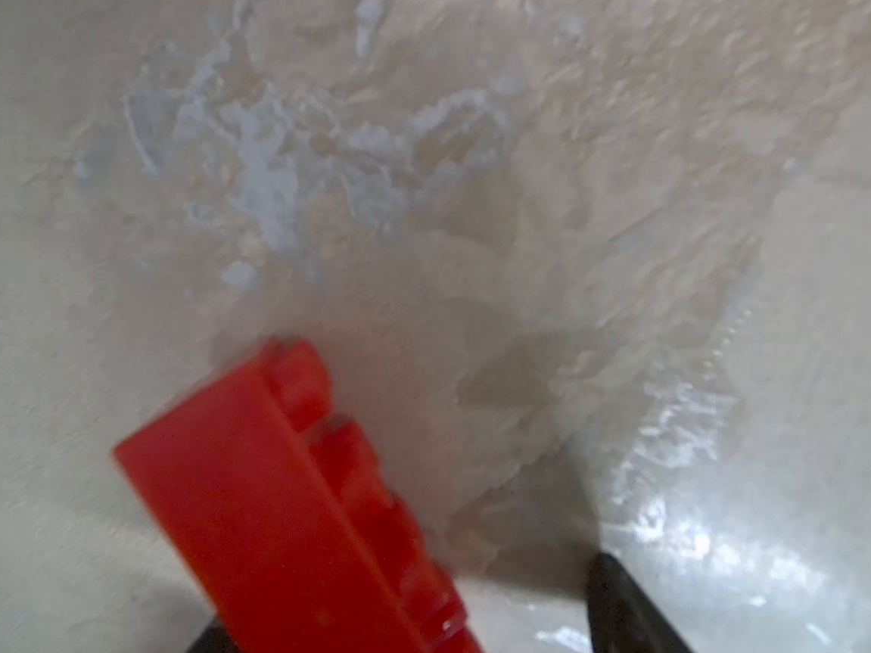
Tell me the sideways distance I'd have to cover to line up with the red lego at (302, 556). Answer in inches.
Left: 0.6 inches
